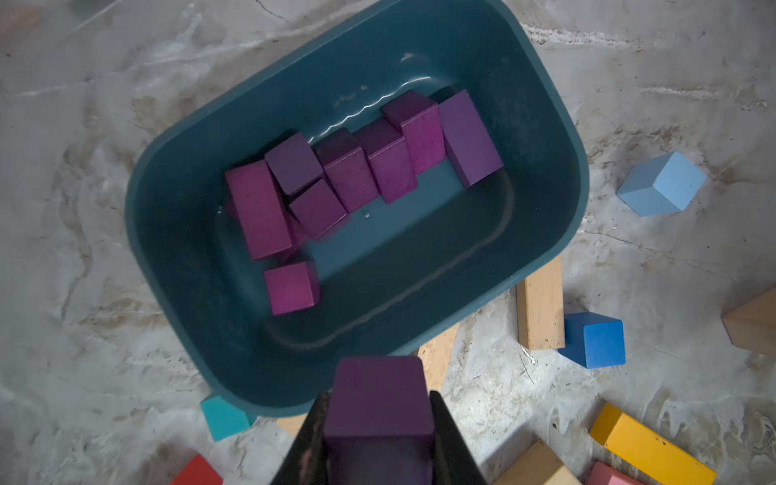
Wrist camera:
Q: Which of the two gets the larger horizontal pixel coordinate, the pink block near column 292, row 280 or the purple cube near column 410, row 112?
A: the purple cube
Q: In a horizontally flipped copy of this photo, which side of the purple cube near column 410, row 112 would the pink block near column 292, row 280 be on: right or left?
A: right
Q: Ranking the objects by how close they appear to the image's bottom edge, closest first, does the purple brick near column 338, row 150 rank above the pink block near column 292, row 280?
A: no
